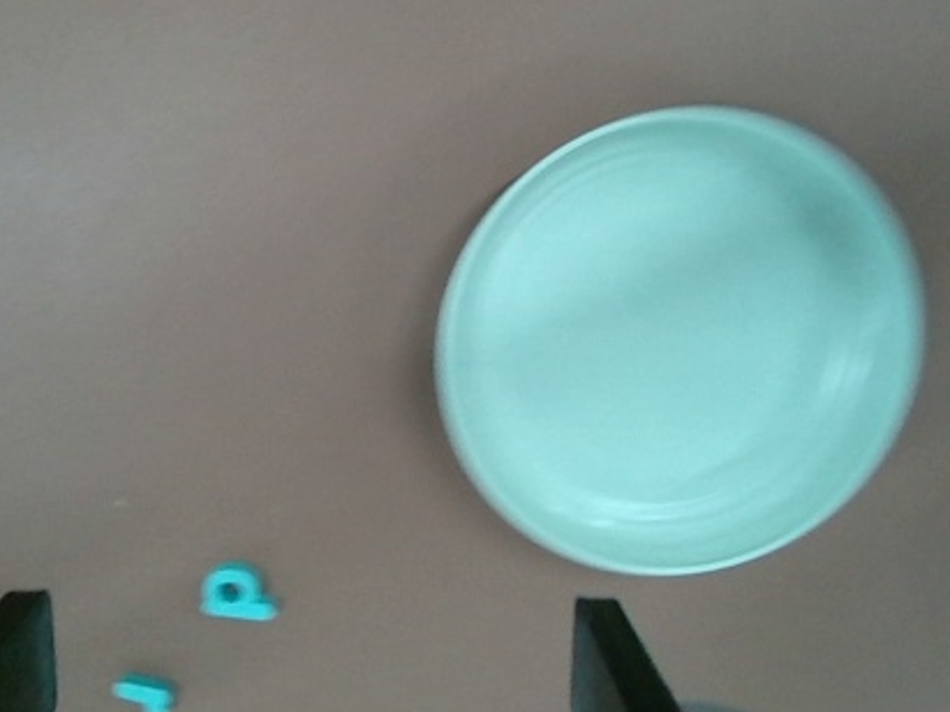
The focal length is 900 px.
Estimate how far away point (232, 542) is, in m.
0.42
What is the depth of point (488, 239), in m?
0.37
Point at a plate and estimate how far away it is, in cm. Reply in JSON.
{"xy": [680, 334], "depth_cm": 39.1}
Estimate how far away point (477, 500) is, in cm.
41.2
